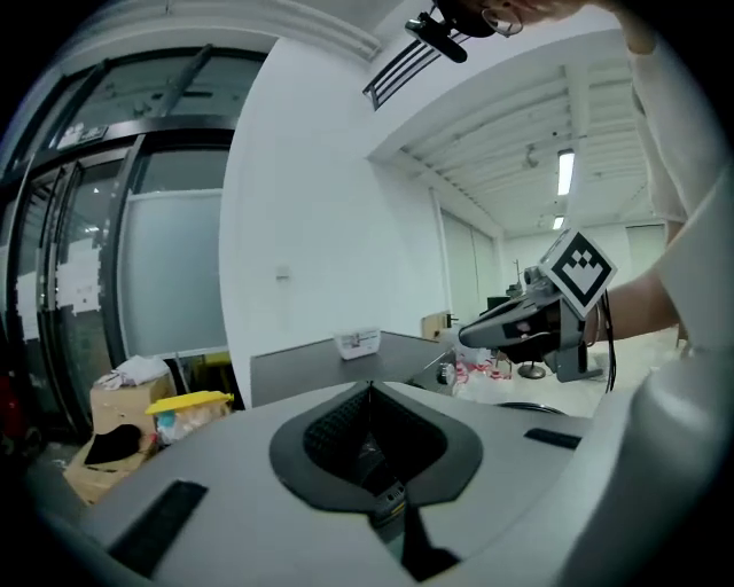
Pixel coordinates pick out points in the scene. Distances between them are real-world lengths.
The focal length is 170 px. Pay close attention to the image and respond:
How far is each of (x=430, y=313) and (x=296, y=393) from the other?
1878mm

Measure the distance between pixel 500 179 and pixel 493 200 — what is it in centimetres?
79.2

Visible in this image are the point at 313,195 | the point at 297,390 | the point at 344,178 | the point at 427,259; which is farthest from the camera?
the point at 427,259

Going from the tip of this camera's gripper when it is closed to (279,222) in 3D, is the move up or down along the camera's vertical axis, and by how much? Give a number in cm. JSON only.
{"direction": "up", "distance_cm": 55.6}

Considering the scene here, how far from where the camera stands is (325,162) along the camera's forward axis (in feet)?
3.99

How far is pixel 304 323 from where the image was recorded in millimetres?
1135

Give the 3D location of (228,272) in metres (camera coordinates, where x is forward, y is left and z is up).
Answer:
(0.854, 0.797, 0.151)

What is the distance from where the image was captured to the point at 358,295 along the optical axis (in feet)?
4.58

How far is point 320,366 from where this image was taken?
50.5cm

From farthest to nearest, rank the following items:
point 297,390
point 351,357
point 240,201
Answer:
point 240,201
point 351,357
point 297,390

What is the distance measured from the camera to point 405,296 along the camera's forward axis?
172.6 centimetres

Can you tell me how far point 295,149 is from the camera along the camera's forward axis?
1063 millimetres

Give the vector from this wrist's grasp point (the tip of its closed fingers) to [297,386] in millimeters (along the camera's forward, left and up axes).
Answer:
(276, 175, -168)

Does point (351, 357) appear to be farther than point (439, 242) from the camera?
No

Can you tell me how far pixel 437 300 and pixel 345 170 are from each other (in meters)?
1.77

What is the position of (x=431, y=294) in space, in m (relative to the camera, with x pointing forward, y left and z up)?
(2.005, -0.802, 0.047)

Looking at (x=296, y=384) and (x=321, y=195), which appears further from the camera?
(x=321, y=195)

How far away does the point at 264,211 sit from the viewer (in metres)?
0.97

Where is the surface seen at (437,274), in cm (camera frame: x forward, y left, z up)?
(211.0, -92.6, 30.1)

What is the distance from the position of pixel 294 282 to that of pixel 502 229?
5848mm

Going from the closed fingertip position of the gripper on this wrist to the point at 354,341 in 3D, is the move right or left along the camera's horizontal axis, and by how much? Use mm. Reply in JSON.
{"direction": "left", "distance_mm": 40}

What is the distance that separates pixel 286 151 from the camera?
102.3 cm

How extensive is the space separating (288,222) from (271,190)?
26.4 cm

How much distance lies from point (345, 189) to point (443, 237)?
4.920 feet

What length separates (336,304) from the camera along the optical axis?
128.0cm

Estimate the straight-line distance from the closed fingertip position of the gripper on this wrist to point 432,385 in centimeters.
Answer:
41.6

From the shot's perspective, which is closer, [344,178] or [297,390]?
[297,390]
